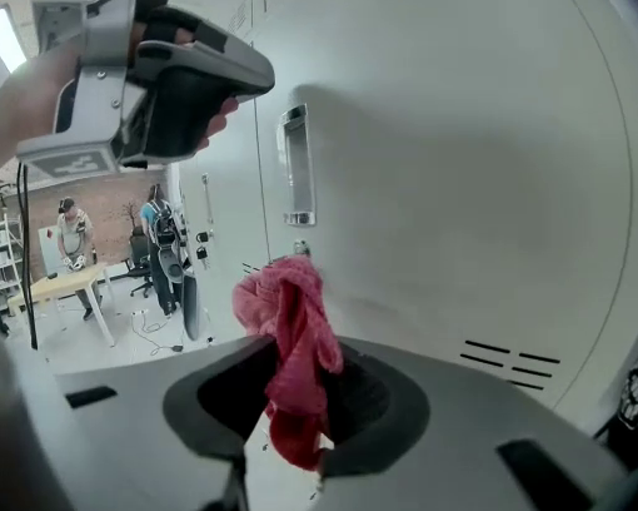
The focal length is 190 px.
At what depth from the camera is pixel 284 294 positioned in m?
0.097

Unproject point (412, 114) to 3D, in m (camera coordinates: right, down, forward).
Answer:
(0.058, -0.083, 0.091)

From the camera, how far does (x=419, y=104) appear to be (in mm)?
86

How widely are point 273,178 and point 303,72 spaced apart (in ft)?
0.359

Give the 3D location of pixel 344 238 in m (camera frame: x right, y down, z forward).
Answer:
(0.021, -0.013, 0.150)

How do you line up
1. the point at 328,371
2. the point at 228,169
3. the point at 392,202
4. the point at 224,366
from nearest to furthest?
1. the point at 224,366
2. the point at 328,371
3. the point at 392,202
4. the point at 228,169

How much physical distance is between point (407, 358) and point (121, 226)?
16.555 ft

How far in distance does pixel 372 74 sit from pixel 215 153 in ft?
0.959

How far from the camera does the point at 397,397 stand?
2.10 inches

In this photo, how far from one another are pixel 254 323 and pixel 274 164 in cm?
15.8

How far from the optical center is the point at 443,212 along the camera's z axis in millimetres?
99

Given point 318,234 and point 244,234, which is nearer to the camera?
point 318,234

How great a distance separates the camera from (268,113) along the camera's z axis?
0.168m

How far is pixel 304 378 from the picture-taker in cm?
8.6

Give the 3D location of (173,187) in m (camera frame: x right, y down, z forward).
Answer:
(-2.736, -1.277, 2.812)

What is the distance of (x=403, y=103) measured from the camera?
92 millimetres

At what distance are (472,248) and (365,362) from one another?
0.276ft

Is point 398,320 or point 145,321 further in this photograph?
point 145,321

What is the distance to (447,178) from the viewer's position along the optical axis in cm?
9.2

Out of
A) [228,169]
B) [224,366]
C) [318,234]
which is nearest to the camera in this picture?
[224,366]

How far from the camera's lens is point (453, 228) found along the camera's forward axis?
98 mm

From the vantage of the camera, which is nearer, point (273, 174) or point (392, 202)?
point (392, 202)

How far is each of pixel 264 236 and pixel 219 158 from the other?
0.587 ft
